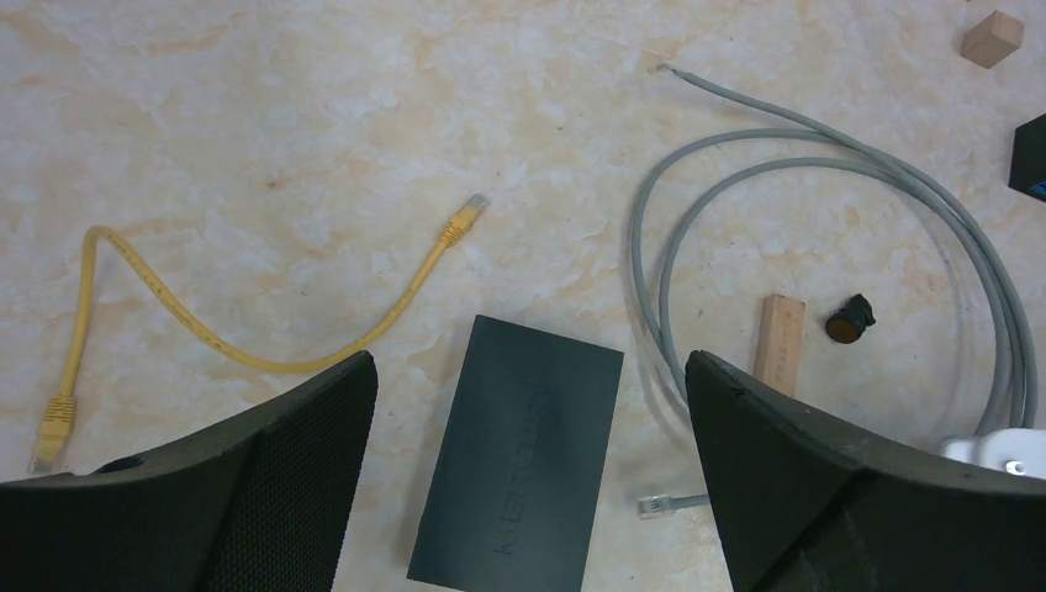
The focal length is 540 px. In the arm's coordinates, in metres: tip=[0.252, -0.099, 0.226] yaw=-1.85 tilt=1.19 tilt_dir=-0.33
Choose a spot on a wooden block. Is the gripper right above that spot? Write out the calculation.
Wooden block: at (778, 348)
Spot straight below the gripper: (489, 423)
Gap right in the image ~ 0.205 m
Gap up in the image ~ 0.056 m
Image right, in the arm's axes = (cos(yaw), sin(yaw)) = (cos(-1.85), sin(-1.85)) = (-0.276, -0.961)
Image up, in the arm's axes = (-sin(yaw), cos(yaw)) = (0.961, -0.276)
Move = gap right * image right + gap up * image up = 0.205 * (-0.276, -0.961) + 0.056 * (0.961, -0.276) = (-0.003, -0.212) m
New position = tip + move = (0.252, -0.099) + (-0.003, -0.212) = (0.249, -0.311) m
Distance to move = sqrt((-0.003)**2 + (-0.212)**2) = 0.212 m
Lined up (within 0.02 m)? 0.212 >= 0.02, so no
